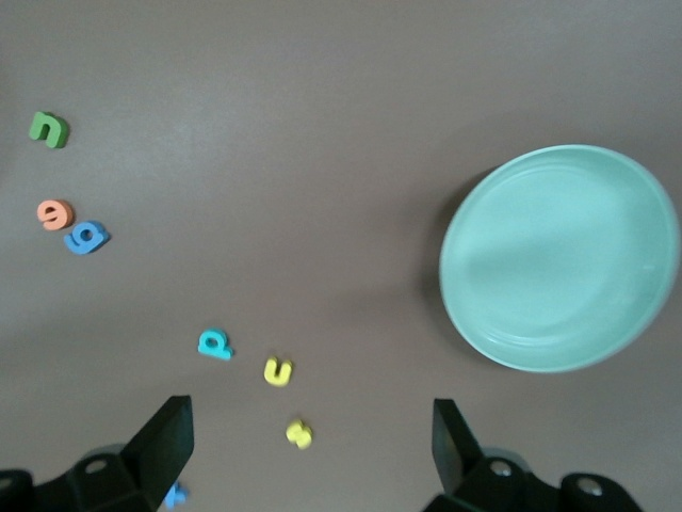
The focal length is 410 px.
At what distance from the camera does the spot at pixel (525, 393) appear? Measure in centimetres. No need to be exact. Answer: about 40 cm
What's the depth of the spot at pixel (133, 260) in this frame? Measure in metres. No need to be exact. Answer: about 0.37 m
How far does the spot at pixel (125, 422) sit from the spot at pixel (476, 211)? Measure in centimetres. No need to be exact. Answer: about 40 cm
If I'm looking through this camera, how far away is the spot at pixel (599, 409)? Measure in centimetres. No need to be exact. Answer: about 40 cm
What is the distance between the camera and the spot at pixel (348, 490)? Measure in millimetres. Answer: about 430 mm
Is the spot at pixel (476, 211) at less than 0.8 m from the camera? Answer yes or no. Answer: yes
